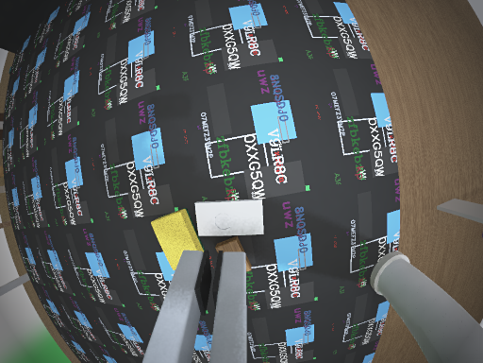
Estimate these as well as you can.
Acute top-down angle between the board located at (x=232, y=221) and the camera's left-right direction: 4°
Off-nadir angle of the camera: 7°
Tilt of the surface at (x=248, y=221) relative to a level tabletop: 0°
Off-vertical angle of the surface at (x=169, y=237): 90°
